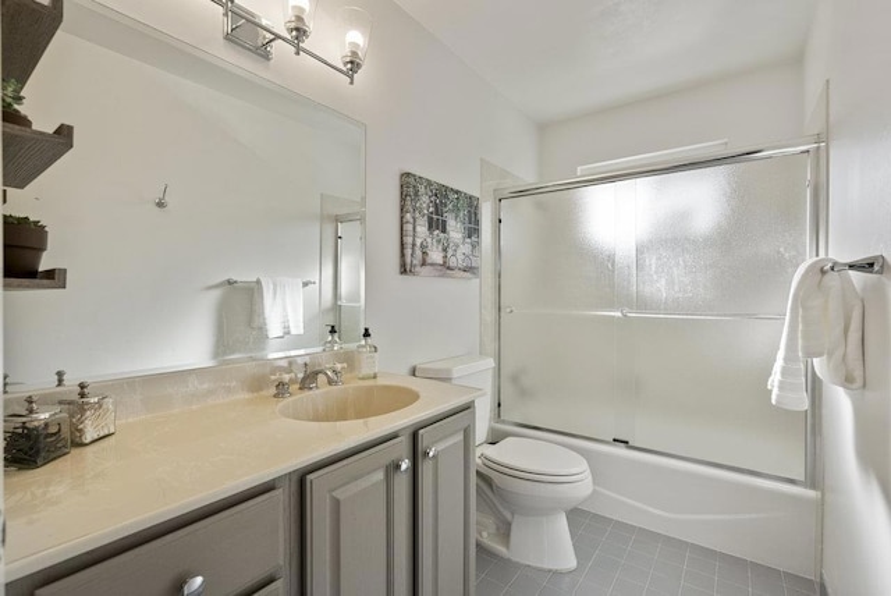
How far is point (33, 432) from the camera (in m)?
0.779
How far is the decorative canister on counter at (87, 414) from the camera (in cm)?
89.3
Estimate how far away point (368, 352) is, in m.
1.572
